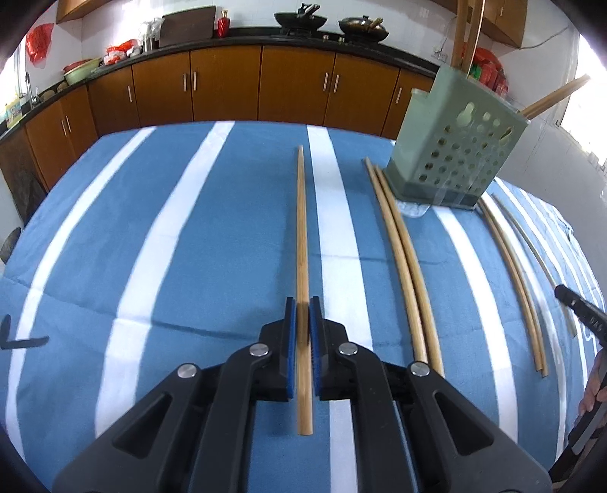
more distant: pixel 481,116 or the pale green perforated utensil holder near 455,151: the pale green perforated utensil holder near 455,151
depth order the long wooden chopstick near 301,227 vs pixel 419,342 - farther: the long wooden chopstick near 301,227
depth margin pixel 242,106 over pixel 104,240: 95 centimetres
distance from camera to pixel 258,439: 9 centimetres
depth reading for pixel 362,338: 13 centimetres
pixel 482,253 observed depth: 19 centimetres
